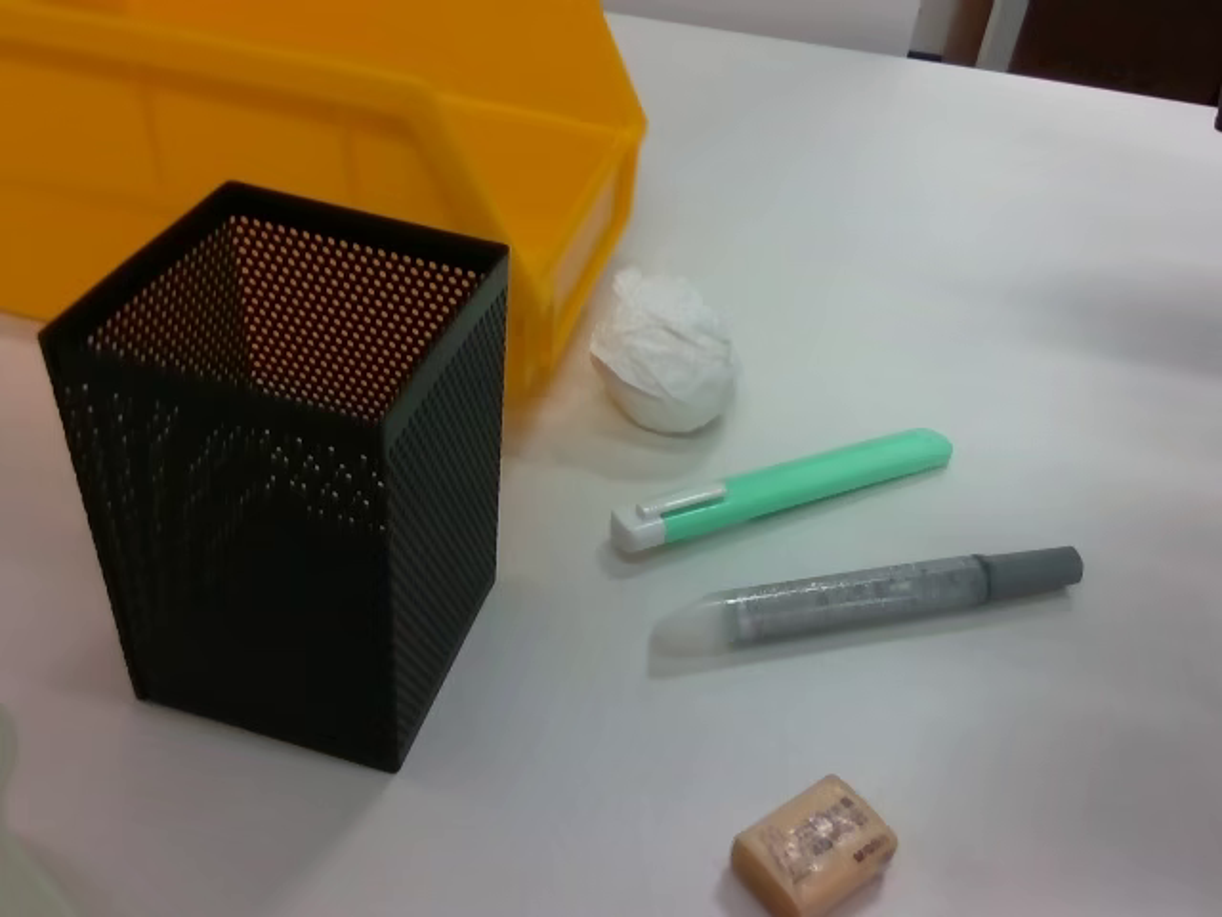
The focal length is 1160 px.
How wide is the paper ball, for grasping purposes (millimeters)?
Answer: 49 millimetres
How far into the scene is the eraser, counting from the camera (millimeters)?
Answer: 263 millimetres
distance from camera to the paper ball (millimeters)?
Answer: 371 millimetres
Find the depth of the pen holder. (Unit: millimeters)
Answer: 232 millimetres
